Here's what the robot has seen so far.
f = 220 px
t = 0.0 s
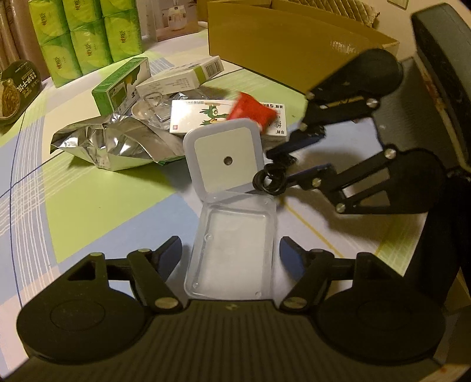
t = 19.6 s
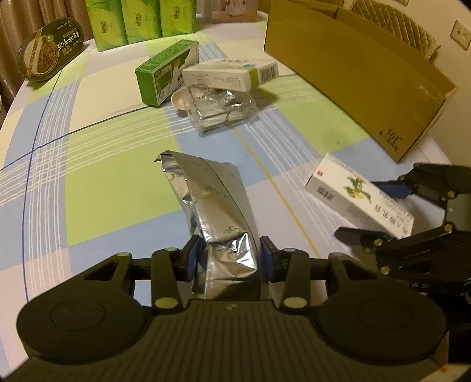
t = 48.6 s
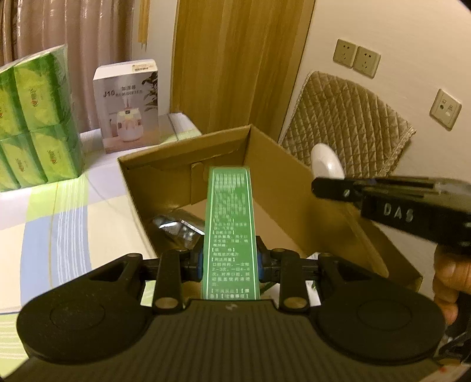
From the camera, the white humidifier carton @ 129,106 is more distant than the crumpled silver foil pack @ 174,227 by 11.6 cm.
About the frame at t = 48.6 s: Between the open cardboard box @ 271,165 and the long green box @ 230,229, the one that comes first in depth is the long green box.
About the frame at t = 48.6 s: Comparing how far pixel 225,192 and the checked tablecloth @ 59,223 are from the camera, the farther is the checked tablecloth @ 59,223.
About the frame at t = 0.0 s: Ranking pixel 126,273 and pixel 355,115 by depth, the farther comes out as pixel 355,115.
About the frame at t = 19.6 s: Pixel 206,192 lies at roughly 12.5 cm from the camera.
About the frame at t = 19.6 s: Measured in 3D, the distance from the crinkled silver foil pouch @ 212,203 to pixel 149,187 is 11.1 cm.
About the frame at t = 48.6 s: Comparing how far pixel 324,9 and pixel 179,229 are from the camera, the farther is pixel 324,9.
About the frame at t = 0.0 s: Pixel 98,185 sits 21.1 cm from the camera.
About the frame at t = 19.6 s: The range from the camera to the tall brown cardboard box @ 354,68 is 23.8 cm.
